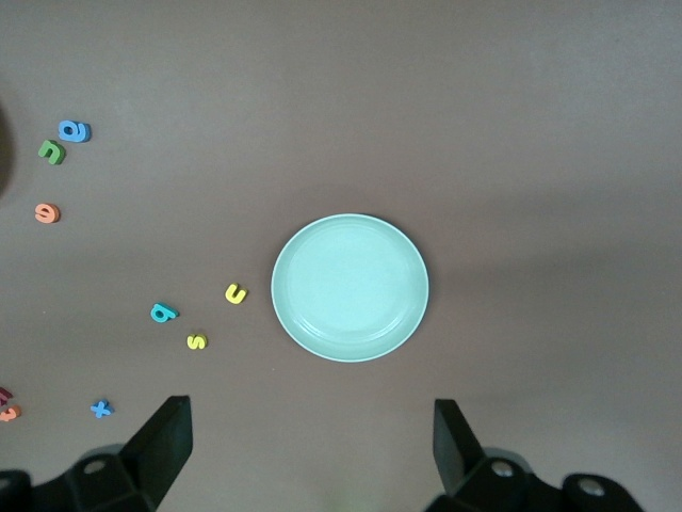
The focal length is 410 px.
**Question:** Please find the distance between the green plate at [351, 288] and the gripper's fingertips. Report lengths in centimeters.
**Answer:** 38cm

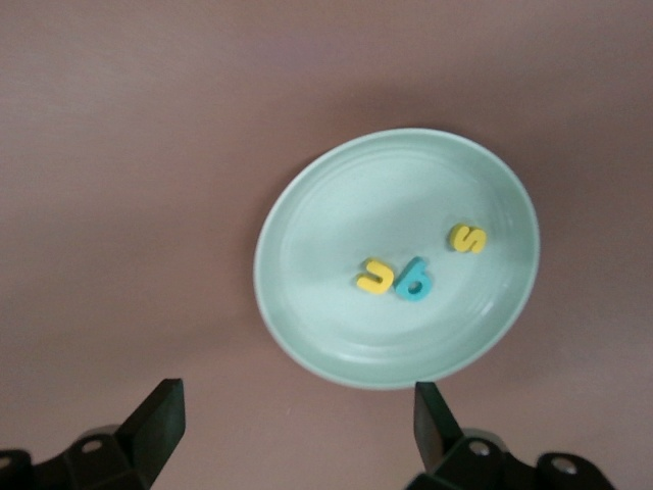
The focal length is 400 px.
**Question:** Please find the distance between the round pale mint-green plate at [306, 255] and the gripper's fingertips. Report lengths in centimeters.
**Answer:** 14cm

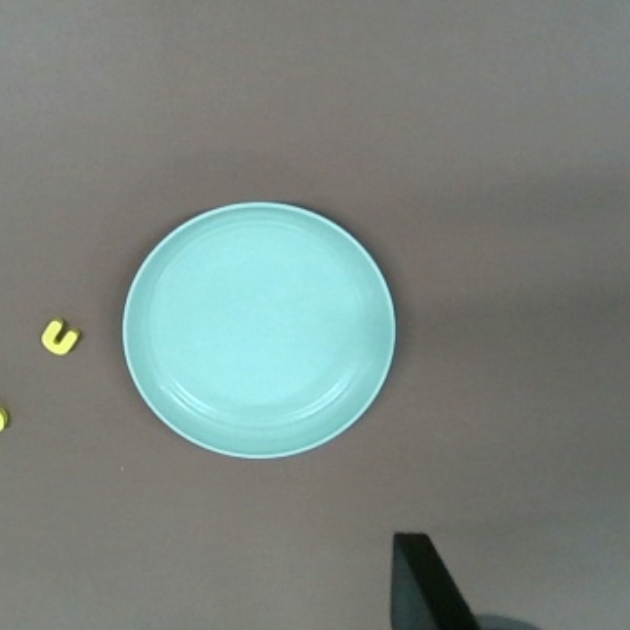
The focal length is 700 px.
**Question:** Please find the distance between the green plate at [259, 329] and the gripper's fingertips. Report lengths in centimeters.
**Answer:** 37cm

